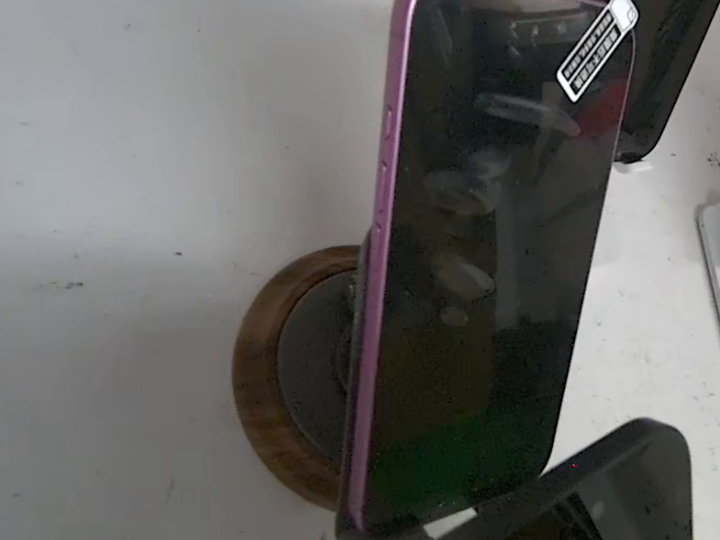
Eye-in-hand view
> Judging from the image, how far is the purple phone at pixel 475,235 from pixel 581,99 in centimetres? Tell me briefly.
Roughly 4.5 cm in a straight line.
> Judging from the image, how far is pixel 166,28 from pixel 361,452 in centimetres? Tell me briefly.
Roughly 17.8 cm in a straight line.
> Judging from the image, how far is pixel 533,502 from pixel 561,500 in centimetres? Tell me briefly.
Roughly 0.5 cm in a straight line.
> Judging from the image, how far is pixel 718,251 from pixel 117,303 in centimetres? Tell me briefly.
Roughly 28.7 cm in a straight line.
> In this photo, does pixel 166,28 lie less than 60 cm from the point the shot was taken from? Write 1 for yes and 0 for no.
1
